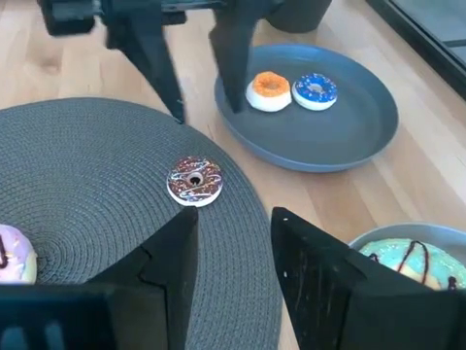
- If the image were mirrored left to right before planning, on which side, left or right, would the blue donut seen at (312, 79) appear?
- Left
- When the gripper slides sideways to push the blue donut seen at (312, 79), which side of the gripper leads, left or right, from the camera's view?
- Right
